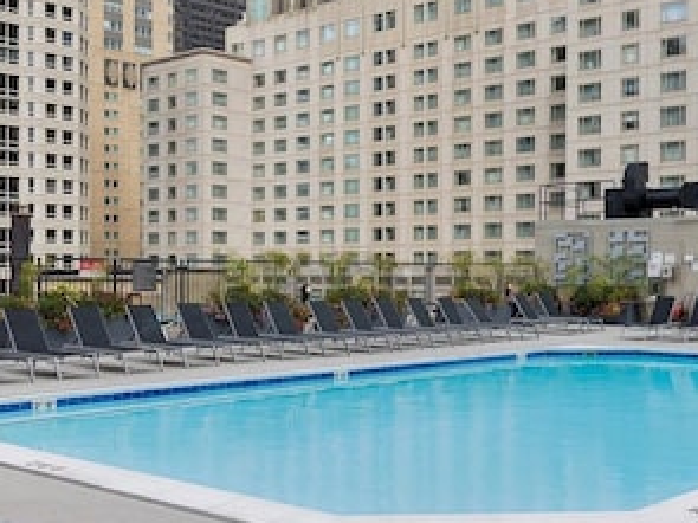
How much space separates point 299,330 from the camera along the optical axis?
19.7 meters

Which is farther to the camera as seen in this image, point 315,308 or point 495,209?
point 495,209

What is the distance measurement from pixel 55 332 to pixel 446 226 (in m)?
63.8

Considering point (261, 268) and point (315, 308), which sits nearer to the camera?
point (315, 308)

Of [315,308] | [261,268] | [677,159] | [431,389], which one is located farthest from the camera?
[677,159]

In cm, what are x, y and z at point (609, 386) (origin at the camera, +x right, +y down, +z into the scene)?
(383, 184, 1584)

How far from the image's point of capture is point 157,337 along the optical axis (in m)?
17.4

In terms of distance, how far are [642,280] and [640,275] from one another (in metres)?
0.14

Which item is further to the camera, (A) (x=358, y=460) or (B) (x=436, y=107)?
(B) (x=436, y=107)

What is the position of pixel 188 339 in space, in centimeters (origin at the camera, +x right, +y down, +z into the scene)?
(-253, 124, 1760)

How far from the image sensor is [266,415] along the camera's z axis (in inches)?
510

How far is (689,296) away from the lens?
28056mm

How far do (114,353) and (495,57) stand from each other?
6387 centimetres

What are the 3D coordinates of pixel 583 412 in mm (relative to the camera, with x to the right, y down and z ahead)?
(2862, 1848, 13177)

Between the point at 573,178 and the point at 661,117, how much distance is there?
692 centimetres

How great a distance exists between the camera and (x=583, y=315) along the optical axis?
2783cm

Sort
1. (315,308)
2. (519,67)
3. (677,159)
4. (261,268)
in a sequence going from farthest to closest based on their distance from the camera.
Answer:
(519,67) > (677,159) > (261,268) > (315,308)

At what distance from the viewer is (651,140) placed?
2490 inches

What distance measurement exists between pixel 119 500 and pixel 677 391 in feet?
33.9

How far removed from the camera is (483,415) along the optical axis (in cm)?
1302

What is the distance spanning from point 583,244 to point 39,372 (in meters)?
18.2

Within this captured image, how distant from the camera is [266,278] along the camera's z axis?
2403 centimetres

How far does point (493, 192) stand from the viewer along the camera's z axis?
250 ft
